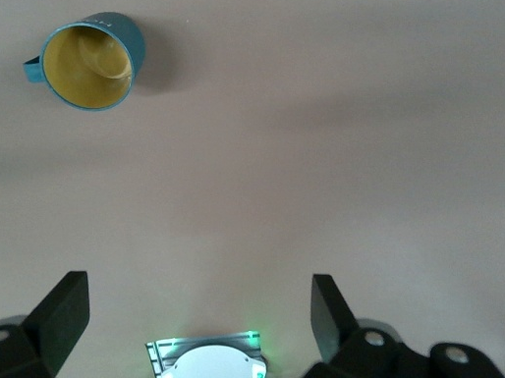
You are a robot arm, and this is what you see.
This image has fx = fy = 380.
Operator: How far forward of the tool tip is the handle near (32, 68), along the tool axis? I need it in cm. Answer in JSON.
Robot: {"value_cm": 20}
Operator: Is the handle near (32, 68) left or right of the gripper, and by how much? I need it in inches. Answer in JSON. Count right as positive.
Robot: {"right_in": -7}
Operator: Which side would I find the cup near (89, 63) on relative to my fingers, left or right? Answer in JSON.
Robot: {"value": "left"}
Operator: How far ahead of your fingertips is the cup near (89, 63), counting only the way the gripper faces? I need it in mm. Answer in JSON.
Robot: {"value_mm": 282}
